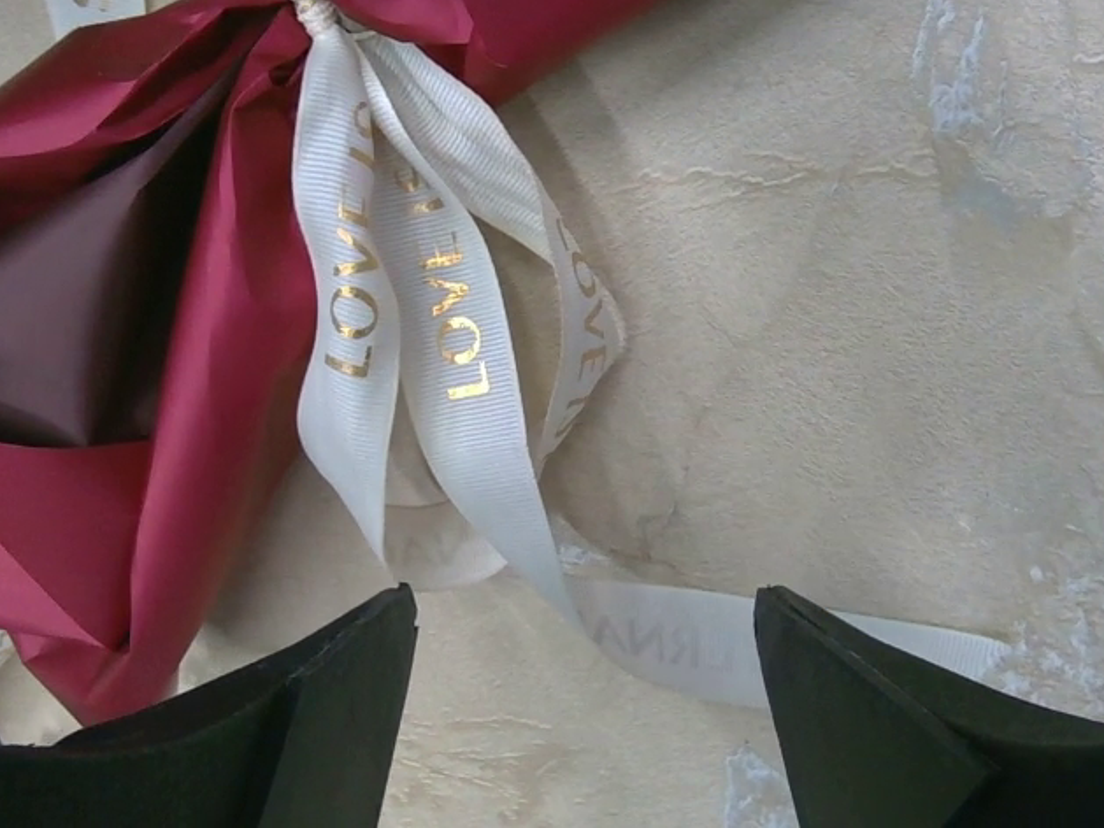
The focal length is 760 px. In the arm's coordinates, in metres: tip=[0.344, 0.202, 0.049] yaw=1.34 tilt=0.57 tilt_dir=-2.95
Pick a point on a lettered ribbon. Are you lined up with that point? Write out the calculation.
Lettered ribbon: pixel (394, 192)
Spot straight below the gripper: (627, 529)
Offset right in the image ≈ -0.041 m
Offset up in the image ≈ 0.077 m
Image right, in the arm's axes = (cos(yaw), sin(yaw)) = (cos(1.34), sin(1.34)) = (0.229, 0.973)
Image up, in the arm's axes = (-sin(yaw), cos(yaw)) = (-0.973, 0.229)
Move = offset right * image right + offset up * image up = -0.041 * (0.229, 0.973) + 0.077 * (-0.973, 0.229) = (-0.084, -0.022) m
New position = tip + move = (0.344, 0.202) + (-0.084, -0.022) = (0.260, 0.180) m
Length of the move = sqrt((-0.084)^2 + (-0.022)^2) = 0.087 m
Lined up (within 0.02 m)? 0.087 >= 0.02, so no
